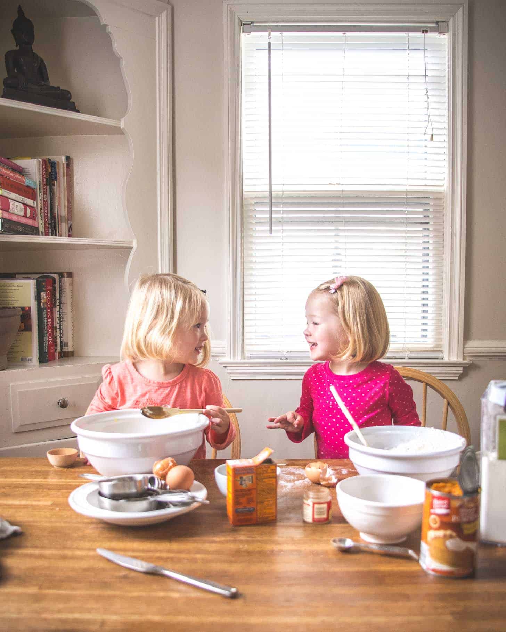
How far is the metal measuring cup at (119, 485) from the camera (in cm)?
89.0
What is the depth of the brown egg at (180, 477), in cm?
93.3
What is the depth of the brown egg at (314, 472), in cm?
110.3
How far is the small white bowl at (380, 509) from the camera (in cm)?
80.9
